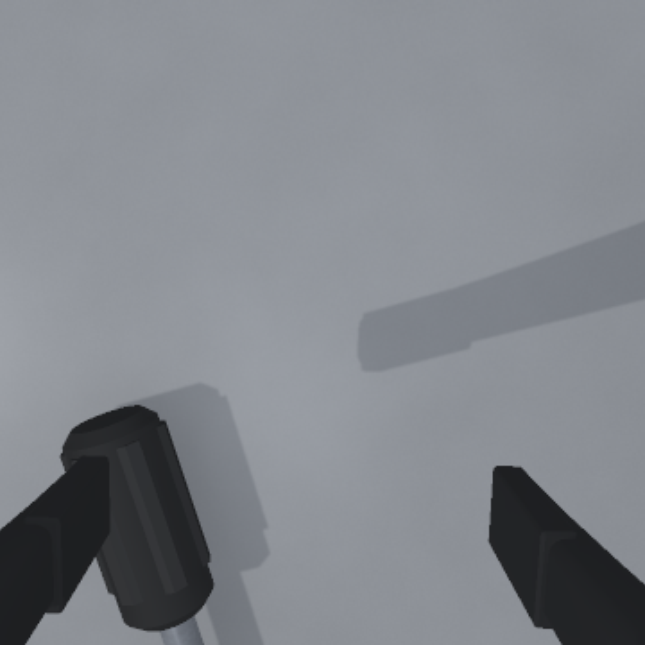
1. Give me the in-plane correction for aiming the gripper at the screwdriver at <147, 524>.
Left: 3.6cm, down: 2.3cm
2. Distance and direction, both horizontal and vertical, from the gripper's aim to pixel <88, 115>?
Left: 5.3cm, up: 7.3cm
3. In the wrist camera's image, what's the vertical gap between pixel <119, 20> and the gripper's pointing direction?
Up: 9.5cm
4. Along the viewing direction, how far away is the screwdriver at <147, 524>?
Approx. 16.8cm
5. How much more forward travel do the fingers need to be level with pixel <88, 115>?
Approx. 6.5cm
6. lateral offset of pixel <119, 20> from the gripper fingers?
Left: 4.5cm
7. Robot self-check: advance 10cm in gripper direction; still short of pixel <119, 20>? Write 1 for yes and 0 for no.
0
